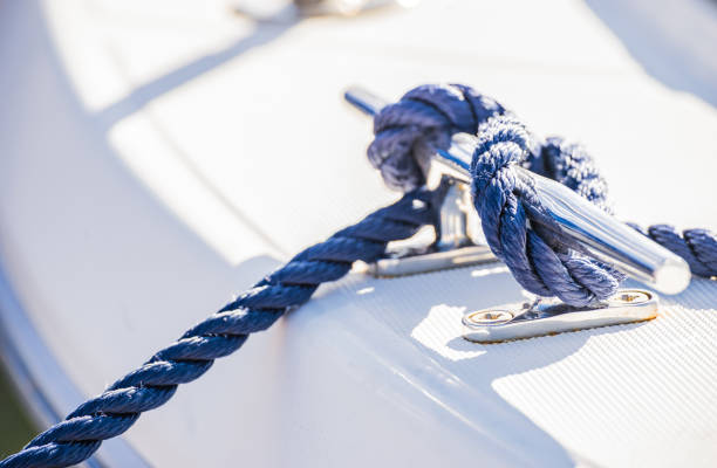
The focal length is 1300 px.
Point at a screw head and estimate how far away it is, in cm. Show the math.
Position in the image: (487, 317)
Opposite edges: (463, 319), (513, 315)
Size in pixels = sqrt((513 - 463)^2 + (319 - 315)^2) = 50 px
True size: about 2.2 cm
Distance from the camera = focal length * true size / size in pixels = 1300 * 2.2 / 50 = 57.2 cm
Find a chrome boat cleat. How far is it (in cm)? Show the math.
Position in the image: (558, 207)
Opposite edges: (347, 100), (689, 273)
Size in pixels = sqrt((689 - 347)^2 + (273 - 100)^2) = 383 px
True size: about 16.0 cm
Distance from the camera = focal length * true size / size in pixels = 1300 * 16.0 / 383 = 54.3 cm
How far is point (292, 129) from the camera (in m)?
0.792
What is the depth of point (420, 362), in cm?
55.9
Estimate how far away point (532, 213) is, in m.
0.555
